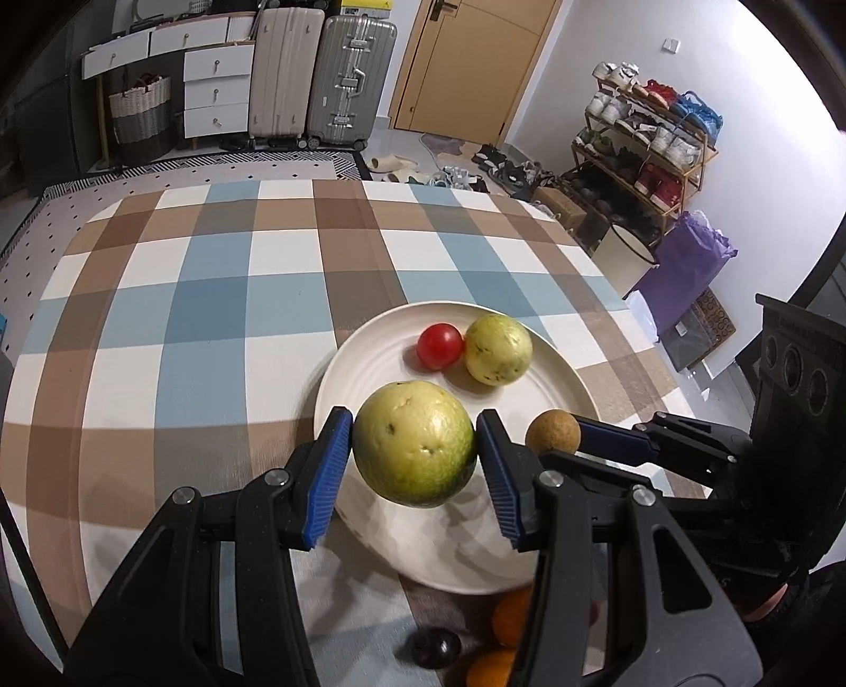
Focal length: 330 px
> is the red tomato at [439, 344] thinner than 20 mm across
Write 1 for yes and 0 for no.
0
> What's the yellow-green fruit at [412, 430]'s width? Report lengths in millimetres.
43
> which of the yellow-green fruit at [412, 430] and the small brown fruit at [556, 428] does the camera see from farther away
small brown fruit
> Guess how far the white plate is from the lens. Report lengths in millimetres.
151
